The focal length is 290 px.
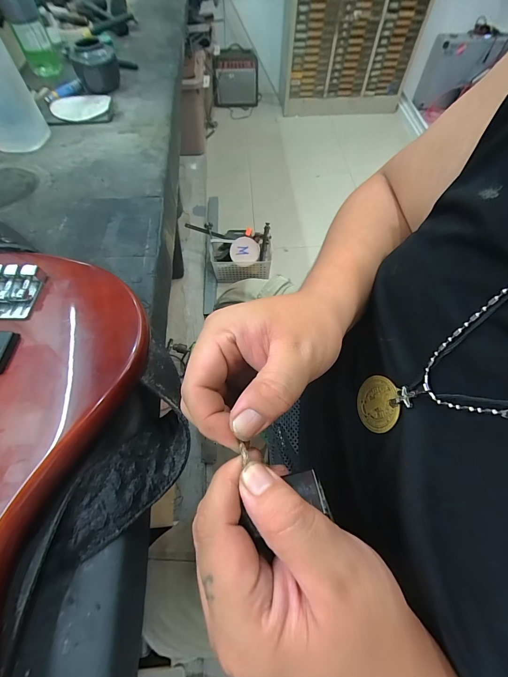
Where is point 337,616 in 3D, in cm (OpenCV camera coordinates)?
(3.4, 11.2, 11.8)

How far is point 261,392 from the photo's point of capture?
15.4cm

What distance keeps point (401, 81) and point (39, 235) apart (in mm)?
2603

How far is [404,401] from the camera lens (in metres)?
0.206

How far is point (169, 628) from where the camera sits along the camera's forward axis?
39.0 centimetres

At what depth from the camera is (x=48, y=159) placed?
0.509 meters

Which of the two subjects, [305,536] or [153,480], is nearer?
[305,536]

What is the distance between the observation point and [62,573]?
22.3 centimetres

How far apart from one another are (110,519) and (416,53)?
2879 mm

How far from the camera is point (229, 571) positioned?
12.4 cm

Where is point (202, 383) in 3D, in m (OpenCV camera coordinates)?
(-0.030, 0.026, 0.172)

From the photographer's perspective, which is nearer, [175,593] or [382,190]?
[382,190]

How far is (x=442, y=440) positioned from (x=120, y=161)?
59.3 centimetres

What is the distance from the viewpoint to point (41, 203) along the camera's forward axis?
1.467 feet

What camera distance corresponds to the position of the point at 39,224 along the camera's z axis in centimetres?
42.5

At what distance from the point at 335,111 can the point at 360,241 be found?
2404mm

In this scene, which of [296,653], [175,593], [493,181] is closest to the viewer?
[296,653]

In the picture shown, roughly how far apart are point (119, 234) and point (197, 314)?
2.652 ft

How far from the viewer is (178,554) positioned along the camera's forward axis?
1.374 ft

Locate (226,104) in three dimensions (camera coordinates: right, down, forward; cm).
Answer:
(-20.4, -170.6, 213.3)

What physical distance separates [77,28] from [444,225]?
3.738 feet

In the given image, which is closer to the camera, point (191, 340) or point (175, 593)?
point (175, 593)

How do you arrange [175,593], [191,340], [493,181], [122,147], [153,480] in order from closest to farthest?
[493,181], [153,480], [175,593], [122,147], [191,340]
